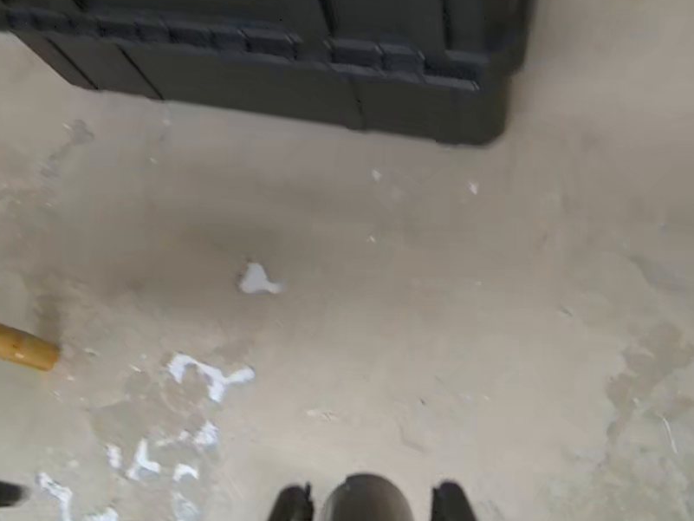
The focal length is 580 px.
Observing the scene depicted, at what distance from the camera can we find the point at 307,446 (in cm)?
37.3

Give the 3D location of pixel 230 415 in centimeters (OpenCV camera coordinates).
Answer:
(-7.4, 9.0, 39.1)

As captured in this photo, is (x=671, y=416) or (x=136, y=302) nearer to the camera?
(x=671, y=416)

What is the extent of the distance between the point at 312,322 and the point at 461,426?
0.114 metres

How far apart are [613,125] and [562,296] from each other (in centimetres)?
12.6

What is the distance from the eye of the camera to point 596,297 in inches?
14.30

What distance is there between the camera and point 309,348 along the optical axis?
394mm

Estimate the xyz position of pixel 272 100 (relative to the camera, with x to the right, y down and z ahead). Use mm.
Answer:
(-56, -115, 435)

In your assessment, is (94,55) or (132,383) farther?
(94,55)

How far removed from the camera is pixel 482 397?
0.359 m

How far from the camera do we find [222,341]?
410 millimetres

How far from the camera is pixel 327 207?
42.7 centimetres

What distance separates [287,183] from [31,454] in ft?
0.795

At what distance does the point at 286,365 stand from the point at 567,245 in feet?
0.649

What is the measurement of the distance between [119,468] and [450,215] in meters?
0.266

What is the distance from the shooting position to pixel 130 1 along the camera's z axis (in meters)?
0.371

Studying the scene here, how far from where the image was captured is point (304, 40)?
0.341 m

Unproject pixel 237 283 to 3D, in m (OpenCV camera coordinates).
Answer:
(-0.077, 0.013, 0.422)

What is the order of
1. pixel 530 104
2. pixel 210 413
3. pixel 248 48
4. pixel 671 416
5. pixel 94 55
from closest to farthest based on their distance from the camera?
pixel 671 416 → pixel 248 48 → pixel 210 413 → pixel 530 104 → pixel 94 55

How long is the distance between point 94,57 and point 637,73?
0.415m

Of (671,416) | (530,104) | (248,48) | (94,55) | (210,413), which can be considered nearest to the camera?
(671,416)

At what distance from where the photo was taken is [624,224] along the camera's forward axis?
0.374m

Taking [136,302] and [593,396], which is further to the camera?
[136,302]
